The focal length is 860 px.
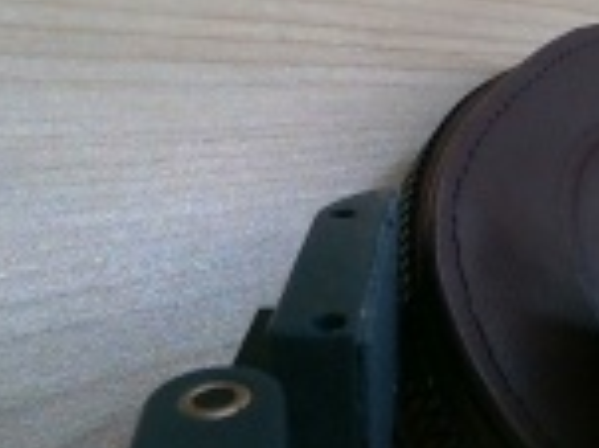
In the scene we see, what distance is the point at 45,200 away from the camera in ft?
0.36

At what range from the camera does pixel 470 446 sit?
8.3cm

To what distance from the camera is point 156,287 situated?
11.0cm

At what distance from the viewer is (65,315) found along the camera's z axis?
0.10 metres

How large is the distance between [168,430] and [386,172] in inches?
3.22

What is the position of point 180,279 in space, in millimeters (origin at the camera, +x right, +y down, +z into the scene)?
(-14, 7, 112)

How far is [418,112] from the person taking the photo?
151mm

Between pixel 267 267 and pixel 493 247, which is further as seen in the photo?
pixel 267 267

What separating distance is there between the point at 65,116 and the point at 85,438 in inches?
1.64

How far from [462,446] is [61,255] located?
0.05m

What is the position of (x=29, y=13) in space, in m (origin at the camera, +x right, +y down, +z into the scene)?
(-0.035, -0.028, 0.121)

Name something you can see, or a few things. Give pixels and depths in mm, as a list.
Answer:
- case (573, 156): 117 mm

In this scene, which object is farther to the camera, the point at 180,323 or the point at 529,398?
the point at 180,323

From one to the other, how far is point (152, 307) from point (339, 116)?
0.05 metres

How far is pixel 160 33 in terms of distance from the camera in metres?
0.13

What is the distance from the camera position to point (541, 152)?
0.11 metres

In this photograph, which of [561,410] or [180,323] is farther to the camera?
[180,323]

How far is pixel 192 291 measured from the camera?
112 millimetres
